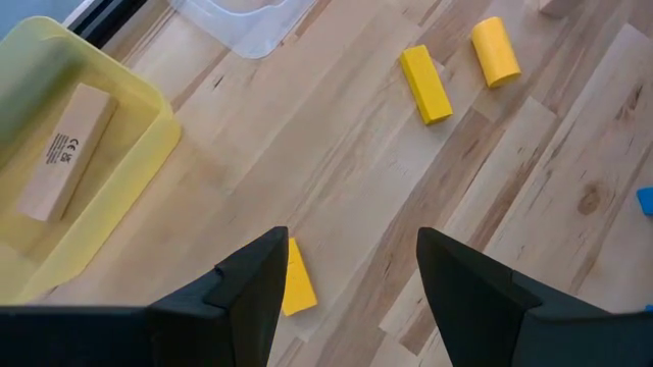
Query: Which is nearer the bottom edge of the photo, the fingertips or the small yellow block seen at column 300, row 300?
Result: The small yellow block seen at column 300, row 300.
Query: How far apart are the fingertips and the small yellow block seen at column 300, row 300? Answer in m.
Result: About 0.191 m.
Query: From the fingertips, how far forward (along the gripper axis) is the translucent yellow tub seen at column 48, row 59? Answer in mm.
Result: About 195 mm.
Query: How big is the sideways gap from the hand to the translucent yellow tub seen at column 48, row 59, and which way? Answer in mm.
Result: Left 245 mm.
